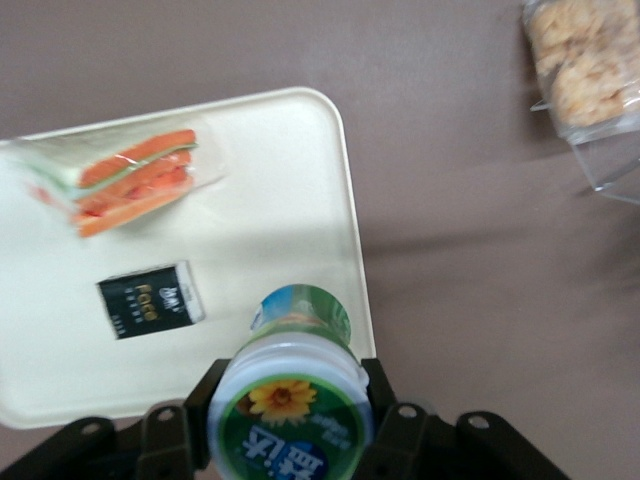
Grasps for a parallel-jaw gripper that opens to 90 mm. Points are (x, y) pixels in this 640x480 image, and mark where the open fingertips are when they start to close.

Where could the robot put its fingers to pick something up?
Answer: [[143, 256], [169, 334]]

